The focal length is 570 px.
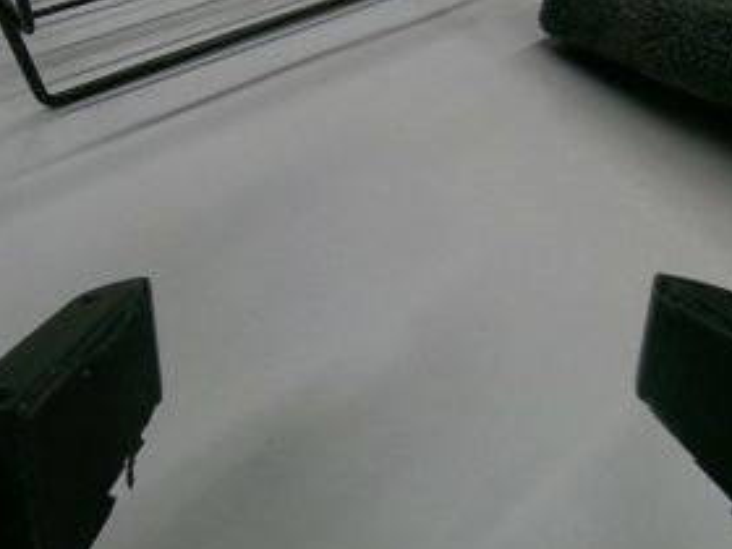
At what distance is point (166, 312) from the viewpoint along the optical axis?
152mm

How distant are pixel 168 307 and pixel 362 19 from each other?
159 mm

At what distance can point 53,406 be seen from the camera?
6.3 cm

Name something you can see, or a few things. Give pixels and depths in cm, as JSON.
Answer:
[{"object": "rack", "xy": [35, 90], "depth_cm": 18.8}]

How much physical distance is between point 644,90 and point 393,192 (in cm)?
12.3

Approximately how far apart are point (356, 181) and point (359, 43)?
80mm

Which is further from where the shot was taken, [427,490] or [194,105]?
[194,105]

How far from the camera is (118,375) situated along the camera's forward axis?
0.077 meters

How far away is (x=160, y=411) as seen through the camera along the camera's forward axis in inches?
5.34

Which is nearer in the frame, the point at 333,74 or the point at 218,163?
the point at 218,163

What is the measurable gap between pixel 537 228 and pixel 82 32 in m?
0.190

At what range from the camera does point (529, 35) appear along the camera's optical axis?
0.249 m

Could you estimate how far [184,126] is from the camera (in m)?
0.194

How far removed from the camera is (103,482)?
7.4 centimetres

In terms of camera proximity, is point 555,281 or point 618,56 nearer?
point 555,281

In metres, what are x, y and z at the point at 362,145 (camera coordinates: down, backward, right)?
(-0.045, -0.198, -0.002)

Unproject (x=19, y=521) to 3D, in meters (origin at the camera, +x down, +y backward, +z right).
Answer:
(0.027, -0.060, -0.038)

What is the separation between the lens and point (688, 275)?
17.8 centimetres
